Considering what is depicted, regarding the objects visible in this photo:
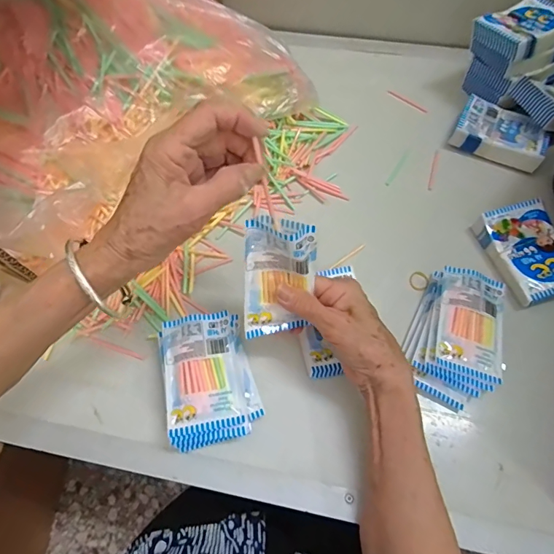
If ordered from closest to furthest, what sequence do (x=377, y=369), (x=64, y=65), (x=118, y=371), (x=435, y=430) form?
(x=377, y=369), (x=435, y=430), (x=118, y=371), (x=64, y=65)

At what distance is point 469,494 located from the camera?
353mm

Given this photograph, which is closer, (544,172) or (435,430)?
(435,430)

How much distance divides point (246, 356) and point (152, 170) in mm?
204

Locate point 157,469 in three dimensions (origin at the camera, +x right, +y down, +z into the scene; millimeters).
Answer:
(-108, 174, 368)

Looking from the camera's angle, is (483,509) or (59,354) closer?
(483,509)

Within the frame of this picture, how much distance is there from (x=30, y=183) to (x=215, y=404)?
290 millimetres

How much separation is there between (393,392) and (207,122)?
0.241 metres

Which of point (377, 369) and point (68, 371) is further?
point (68, 371)

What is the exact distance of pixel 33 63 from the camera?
0.453 m

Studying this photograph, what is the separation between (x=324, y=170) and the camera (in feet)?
1.660

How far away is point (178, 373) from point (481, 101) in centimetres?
49.1

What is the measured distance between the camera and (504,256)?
1.400 feet

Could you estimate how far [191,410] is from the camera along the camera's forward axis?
34.7 cm

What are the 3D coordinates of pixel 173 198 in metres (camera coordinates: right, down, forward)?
(-0.065, -0.049, 0.256)

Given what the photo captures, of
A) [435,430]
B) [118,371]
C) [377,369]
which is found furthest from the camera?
[118,371]

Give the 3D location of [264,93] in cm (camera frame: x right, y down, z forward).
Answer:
(-1.5, -21.3, 47.4)

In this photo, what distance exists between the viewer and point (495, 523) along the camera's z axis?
343mm

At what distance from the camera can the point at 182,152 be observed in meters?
0.257

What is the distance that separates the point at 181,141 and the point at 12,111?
297 mm

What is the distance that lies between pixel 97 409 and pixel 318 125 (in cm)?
42.1

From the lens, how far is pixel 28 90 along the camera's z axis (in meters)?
0.444

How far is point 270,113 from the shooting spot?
0.483m
